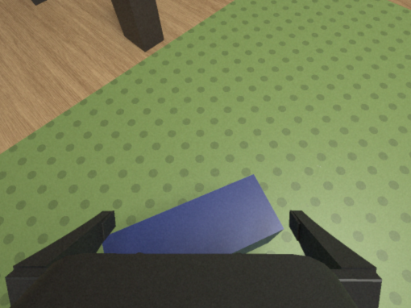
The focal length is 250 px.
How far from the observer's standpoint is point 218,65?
38.4 cm

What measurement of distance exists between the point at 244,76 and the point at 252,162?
0.462 ft

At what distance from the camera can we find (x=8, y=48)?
1649 mm

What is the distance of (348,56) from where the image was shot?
1.257 feet

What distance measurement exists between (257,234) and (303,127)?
0.599 ft

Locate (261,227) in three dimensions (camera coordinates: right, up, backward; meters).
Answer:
(0.045, -0.058, -0.203)

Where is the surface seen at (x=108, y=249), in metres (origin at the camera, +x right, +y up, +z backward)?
(-0.075, -0.074, -0.201)

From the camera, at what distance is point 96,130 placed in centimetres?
33.8

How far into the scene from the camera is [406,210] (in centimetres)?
27.4

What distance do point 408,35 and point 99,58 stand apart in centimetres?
158.0

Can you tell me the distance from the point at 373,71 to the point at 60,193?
45.3cm

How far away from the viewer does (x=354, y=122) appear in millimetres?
327

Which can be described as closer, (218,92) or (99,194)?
(99,194)

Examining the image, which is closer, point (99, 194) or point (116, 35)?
point (99, 194)

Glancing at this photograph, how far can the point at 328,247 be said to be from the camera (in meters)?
0.108

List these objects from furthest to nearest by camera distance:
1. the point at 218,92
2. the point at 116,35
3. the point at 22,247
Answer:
the point at 116,35 > the point at 218,92 > the point at 22,247

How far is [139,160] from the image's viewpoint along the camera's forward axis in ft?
1.034
